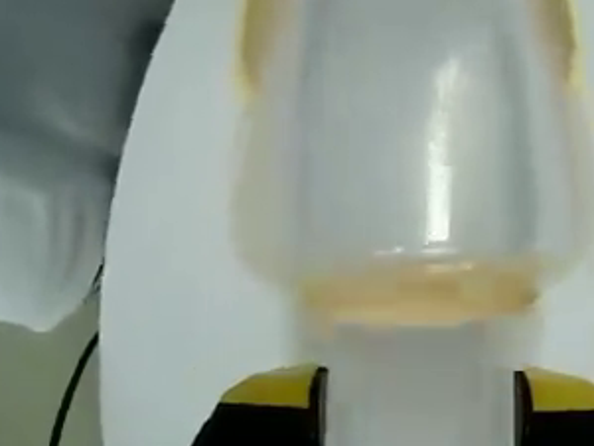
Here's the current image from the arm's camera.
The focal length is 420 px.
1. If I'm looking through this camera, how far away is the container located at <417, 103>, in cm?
18.9 cm.
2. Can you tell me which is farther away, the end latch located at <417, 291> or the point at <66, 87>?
The point at <66, 87>.
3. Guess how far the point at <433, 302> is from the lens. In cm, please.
16.8 cm.
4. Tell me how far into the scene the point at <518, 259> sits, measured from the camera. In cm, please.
16.0 cm.
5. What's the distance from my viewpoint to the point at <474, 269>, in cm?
16.5 cm.
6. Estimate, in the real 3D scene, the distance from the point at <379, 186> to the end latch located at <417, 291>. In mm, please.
50 mm.
